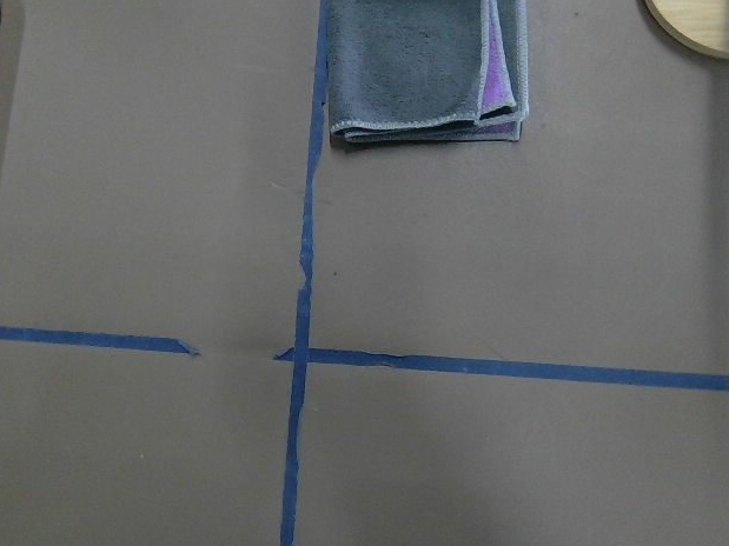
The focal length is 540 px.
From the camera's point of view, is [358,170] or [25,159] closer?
[358,170]

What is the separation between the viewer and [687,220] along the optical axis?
35.7 cm

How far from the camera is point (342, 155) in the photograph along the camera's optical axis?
1.265ft

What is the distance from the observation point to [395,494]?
1.204 ft

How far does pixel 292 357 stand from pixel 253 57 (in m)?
0.22

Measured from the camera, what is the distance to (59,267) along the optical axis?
404mm

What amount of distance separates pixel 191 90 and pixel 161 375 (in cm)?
21.0

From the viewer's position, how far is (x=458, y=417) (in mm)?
365

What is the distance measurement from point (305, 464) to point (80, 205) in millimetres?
252

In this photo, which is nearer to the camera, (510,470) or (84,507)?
(510,470)

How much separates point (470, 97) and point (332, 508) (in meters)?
0.29

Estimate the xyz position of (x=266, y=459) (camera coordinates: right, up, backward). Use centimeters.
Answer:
(-6.8, -13.0, -37.8)

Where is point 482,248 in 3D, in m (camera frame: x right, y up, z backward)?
(0.080, 0.016, -0.370)

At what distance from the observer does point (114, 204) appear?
15.85 inches

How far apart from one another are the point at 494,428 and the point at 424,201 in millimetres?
160

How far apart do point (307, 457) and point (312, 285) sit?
11.8 cm

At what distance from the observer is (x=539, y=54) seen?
37.4 cm

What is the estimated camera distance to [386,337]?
374 mm

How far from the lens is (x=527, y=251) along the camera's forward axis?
367 mm

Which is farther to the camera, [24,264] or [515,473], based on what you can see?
[24,264]

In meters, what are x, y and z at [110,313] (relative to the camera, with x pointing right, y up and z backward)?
(-0.186, -0.030, -0.398)
